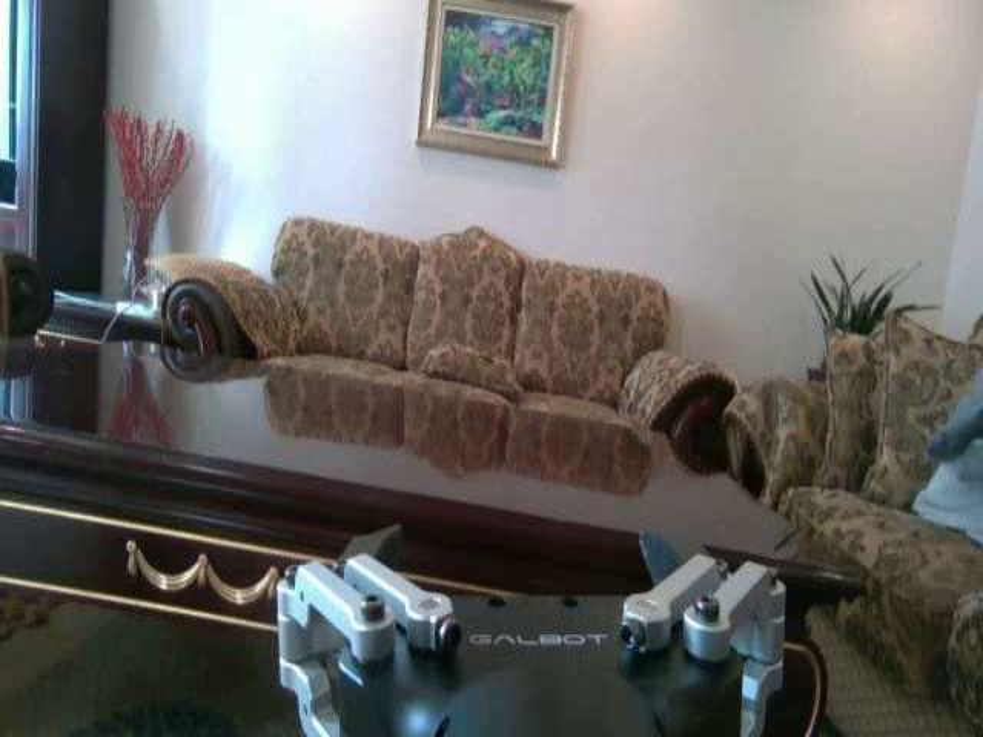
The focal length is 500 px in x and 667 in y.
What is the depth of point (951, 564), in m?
1.085
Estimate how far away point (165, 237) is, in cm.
290.4
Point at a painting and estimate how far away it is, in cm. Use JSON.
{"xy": [496, 72], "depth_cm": 277.6}
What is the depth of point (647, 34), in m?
2.749
